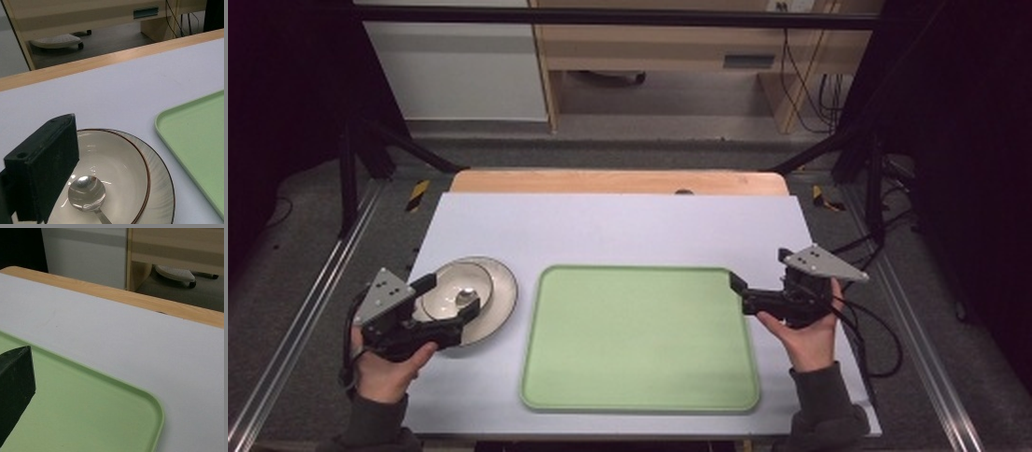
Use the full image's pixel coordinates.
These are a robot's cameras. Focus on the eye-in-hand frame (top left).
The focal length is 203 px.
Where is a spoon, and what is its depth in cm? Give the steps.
Pixel: (86, 192)
Edges: (71, 204), (105, 198)
Span in the image = √((105 − 71)² + (204 − 198)²) = 35 px
Actual span ≈ 3.4 cm
Distance = focal length × actual span / span in the image = 203 × 3.4 / 35 = 19.7 cm
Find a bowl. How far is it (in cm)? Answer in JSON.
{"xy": [117, 161], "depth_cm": 21.0}
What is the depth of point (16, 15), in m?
1.146
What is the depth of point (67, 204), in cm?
20.3
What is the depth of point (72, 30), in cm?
135.7
